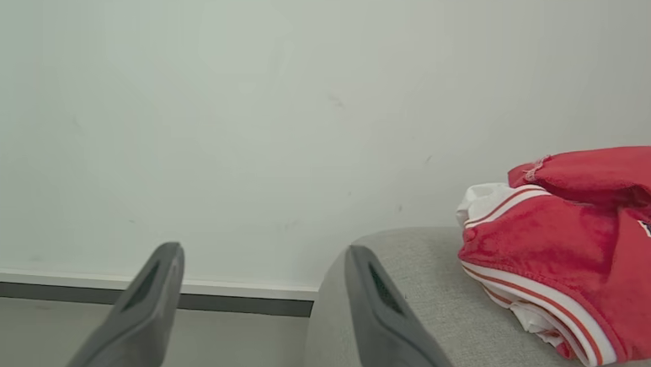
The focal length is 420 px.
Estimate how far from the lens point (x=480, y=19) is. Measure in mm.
About 649 mm
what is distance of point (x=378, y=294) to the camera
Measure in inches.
About 3.7 in
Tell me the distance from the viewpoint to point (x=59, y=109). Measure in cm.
About 63.5 cm
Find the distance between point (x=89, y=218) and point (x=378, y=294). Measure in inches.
About 30.0 in
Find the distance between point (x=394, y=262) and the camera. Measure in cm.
About 42.6 cm
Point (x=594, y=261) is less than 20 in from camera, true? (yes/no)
Yes
